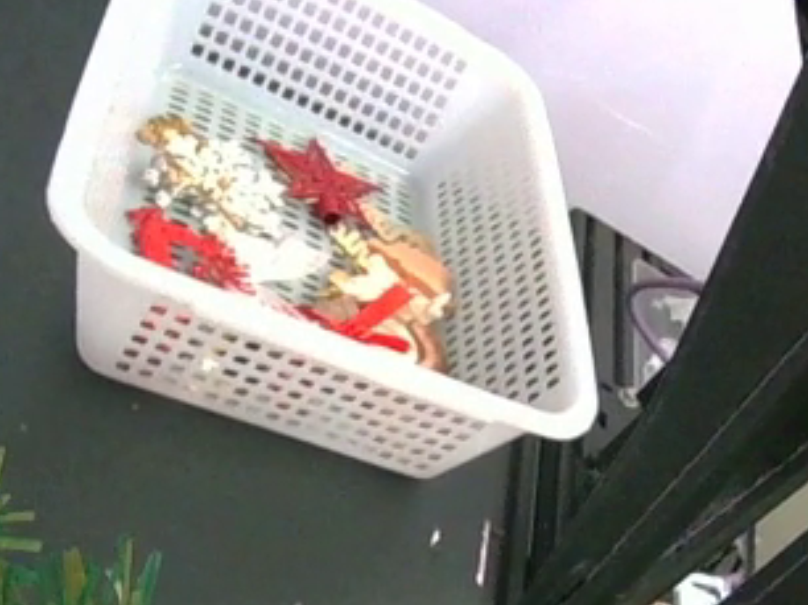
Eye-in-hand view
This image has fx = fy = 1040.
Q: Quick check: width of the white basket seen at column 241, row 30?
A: 10.6 inches
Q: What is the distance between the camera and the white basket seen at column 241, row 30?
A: 25.9 inches
